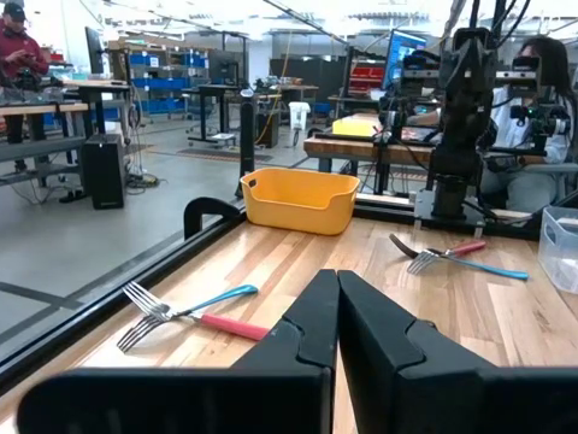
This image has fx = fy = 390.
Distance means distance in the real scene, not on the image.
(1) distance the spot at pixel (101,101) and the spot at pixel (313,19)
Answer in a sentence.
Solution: I'd say 2.90m.
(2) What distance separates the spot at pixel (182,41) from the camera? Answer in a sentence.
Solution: The camera is 5.50m from the spot at pixel (182,41).
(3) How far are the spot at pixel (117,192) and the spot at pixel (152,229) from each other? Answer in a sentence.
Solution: I get 0.72m.
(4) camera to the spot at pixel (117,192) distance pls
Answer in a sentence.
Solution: Its depth is about 3.55m.
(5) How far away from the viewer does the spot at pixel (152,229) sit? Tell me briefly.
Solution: About 3.10m from the camera.
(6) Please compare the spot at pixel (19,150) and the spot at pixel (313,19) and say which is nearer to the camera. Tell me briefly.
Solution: Closer: the spot at pixel (19,150)
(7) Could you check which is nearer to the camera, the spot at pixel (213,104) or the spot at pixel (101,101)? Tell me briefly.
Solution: Looks like the spot at pixel (101,101).
